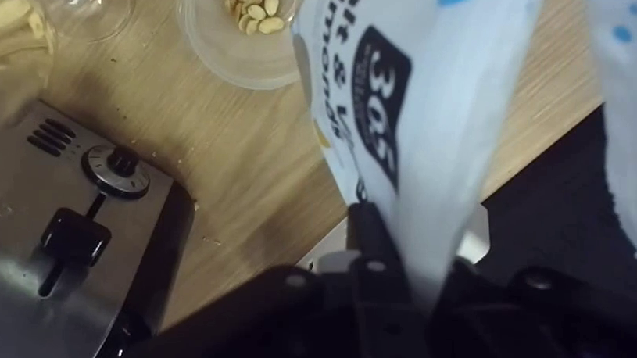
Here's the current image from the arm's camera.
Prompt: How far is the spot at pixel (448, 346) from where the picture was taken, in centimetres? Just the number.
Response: 11.3

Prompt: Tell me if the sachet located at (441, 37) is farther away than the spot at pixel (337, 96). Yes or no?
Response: no

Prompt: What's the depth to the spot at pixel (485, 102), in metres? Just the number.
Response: 0.112

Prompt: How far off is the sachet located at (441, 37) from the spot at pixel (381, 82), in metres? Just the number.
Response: 0.022

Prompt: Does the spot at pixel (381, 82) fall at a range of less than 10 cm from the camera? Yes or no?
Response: no

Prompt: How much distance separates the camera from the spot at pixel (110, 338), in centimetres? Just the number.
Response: 31.0

